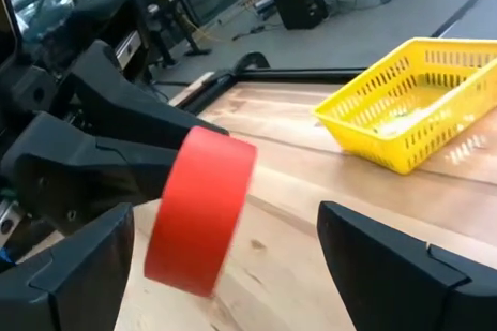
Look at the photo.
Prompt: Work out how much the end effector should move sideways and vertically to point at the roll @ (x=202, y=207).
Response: 1.0 cm to the left, 1.0 cm up.

